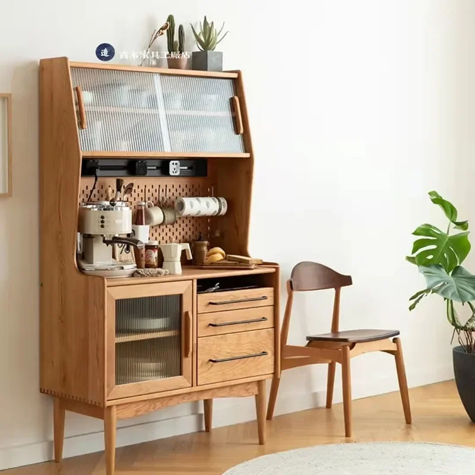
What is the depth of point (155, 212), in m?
4.152
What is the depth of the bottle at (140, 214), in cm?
408.2
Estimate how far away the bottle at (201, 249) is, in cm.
433.6
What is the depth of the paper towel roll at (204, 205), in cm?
426.6
